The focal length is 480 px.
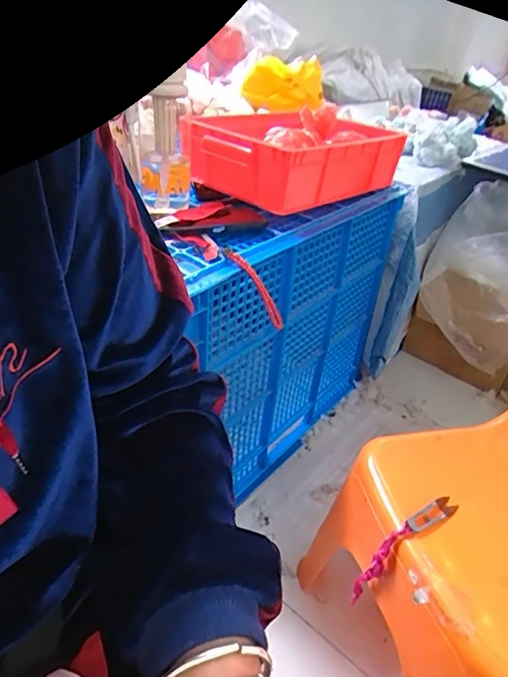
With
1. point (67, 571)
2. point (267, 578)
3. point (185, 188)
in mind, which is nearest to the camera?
point (267, 578)

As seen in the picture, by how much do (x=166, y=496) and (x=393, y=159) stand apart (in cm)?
77.8

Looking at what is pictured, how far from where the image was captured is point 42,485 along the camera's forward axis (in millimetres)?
269

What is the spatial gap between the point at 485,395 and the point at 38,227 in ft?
4.04

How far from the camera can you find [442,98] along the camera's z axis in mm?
1721

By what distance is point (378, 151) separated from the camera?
810 mm

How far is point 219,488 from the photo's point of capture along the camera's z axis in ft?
1.00

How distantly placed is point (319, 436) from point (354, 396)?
0.16 m

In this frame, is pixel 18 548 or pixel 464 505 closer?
pixel 18 548

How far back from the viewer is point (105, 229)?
265 mm

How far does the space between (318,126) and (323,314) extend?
1.087ft

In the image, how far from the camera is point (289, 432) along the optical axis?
1.07 m

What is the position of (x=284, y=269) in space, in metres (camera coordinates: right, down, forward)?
(0.045, -0.102, 0.719)

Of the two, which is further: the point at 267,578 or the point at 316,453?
the point at 316,453

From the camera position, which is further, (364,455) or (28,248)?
(364,455)

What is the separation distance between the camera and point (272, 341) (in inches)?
30.65

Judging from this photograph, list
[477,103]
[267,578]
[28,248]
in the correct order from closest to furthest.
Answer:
1. [28,248]
2. [267,578]
3. [477,103]

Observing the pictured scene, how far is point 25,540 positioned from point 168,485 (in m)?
0.08

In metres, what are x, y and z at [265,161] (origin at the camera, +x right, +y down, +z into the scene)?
(0.017, -0.253, 0.692)

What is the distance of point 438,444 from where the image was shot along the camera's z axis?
687mm

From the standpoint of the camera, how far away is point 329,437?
1.10 metres

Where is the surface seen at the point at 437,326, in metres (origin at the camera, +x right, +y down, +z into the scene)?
(0.441, -0.028, 1.164)

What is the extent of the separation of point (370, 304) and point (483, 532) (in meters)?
0.55
